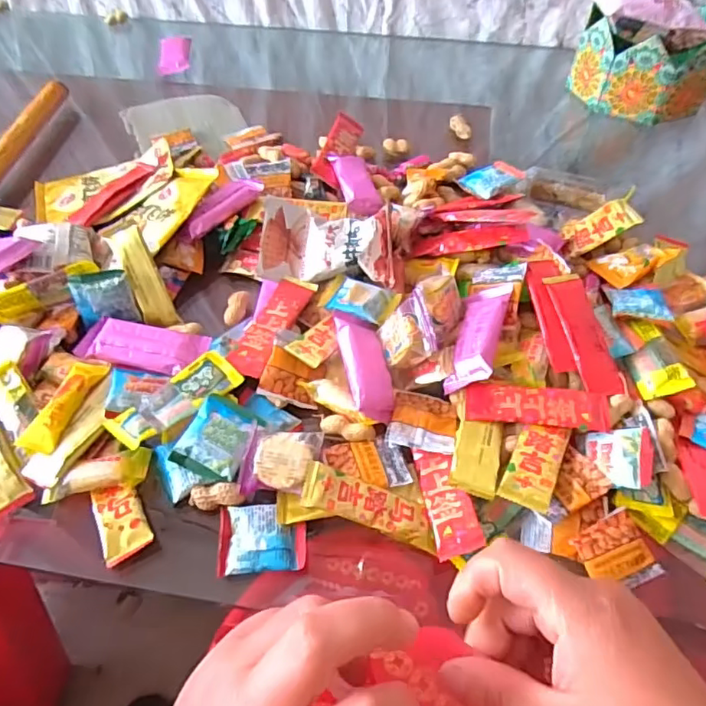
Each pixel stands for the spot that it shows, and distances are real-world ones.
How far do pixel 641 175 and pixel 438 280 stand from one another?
64.1 centimetres

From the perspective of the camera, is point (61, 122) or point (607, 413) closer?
point (607, 413)

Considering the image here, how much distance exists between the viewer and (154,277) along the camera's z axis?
1.586ft

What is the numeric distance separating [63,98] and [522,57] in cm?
61.9

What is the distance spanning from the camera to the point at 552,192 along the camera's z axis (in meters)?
0.577

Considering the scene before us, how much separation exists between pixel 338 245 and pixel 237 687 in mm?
355

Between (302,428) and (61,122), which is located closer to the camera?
(302,428)

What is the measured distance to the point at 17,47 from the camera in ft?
2.897

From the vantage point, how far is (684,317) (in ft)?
1.586

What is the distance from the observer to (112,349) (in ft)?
1.468

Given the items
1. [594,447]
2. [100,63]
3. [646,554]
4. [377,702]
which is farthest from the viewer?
[100,63]

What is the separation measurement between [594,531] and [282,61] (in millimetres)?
795

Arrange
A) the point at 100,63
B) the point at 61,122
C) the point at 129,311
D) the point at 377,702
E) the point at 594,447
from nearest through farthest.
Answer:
the point at 377,702
the point at 594,447
the point at 129,311
the point at 61,122
the point at 100,63

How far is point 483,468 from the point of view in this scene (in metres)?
0.393

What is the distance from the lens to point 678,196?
3.005 feet

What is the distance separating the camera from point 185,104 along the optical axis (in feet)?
2.903

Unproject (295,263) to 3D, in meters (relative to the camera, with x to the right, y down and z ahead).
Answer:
(-0.052, -0.082, 0.507)

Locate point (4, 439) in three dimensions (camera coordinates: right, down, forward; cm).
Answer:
(-25.8, 6.4, 41.5)

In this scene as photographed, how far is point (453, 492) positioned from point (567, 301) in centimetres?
18.1

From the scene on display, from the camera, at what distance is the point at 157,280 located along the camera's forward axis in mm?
485

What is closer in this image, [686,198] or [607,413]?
[607,413]

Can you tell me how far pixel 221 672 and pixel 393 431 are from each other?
224 millimetres

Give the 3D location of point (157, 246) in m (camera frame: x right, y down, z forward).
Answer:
(-0.176, -0.095, 0.502)
